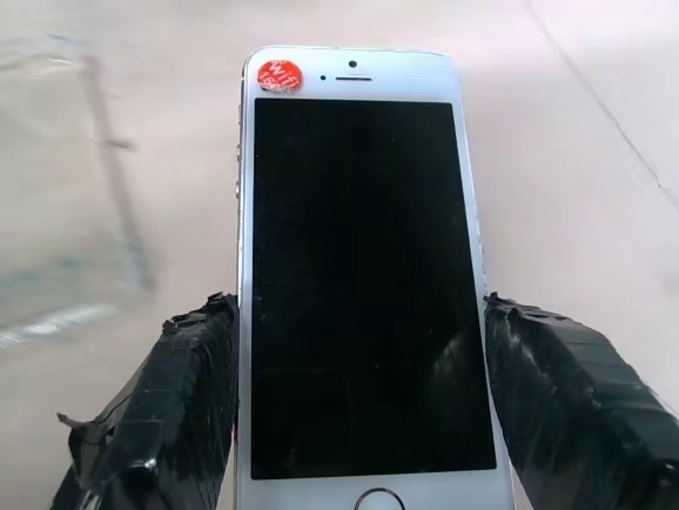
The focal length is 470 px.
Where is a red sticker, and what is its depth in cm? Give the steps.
Location: (281, 73)
Edge pixels: (257, 76), (302, 76)
Size in the image = 302 − 257 = 45 px
True size ≈ 1.1 cm
Depth = focal length × true size / size in the image = 470 × 1.1 / 45 = 11.5 cm
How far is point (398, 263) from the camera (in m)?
0.105
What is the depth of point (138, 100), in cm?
17.9
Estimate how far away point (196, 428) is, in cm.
6.5
